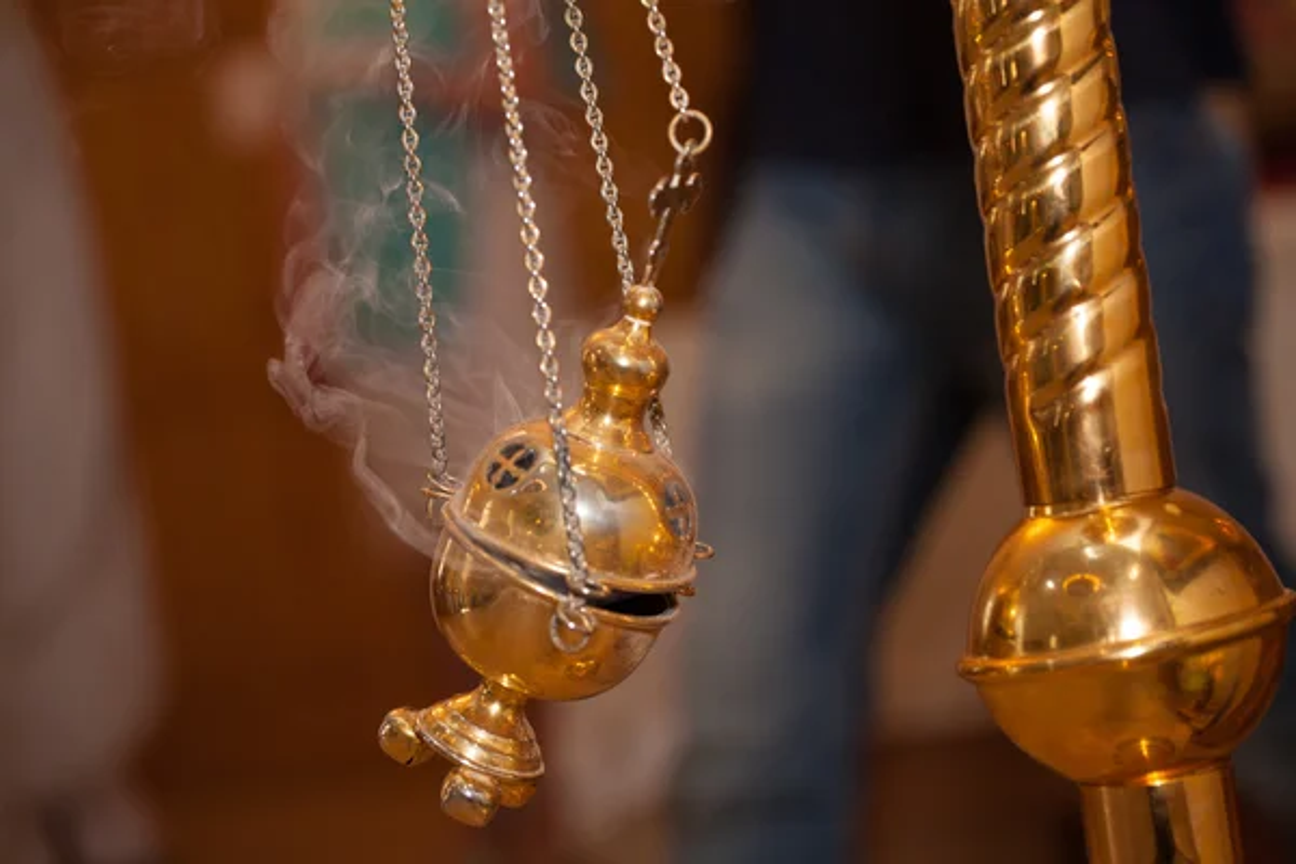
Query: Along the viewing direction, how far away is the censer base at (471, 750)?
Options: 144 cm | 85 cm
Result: 85 cm
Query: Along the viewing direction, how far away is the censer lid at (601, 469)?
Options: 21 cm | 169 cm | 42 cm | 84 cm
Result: 84 cm
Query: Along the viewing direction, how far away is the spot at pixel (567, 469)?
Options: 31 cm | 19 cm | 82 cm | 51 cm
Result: 82 cm
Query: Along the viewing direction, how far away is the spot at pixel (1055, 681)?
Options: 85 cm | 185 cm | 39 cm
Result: 85 cm
